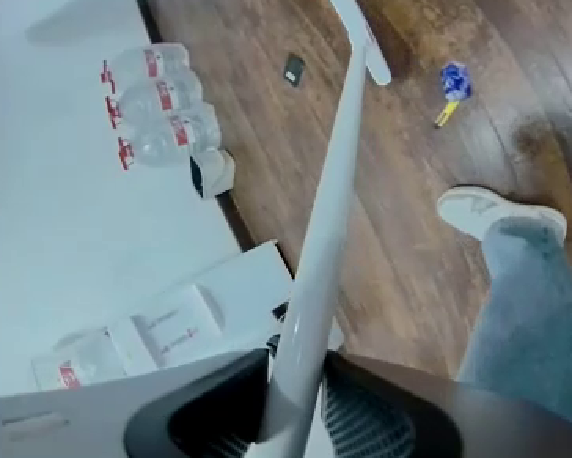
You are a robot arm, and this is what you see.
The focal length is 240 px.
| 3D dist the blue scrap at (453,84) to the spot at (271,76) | 24.2 inches |
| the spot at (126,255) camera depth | 42.2 inches |
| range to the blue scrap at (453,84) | 14.3 inches |
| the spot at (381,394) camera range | 2.4 inches |
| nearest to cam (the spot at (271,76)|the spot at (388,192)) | The spot at (388,192) |
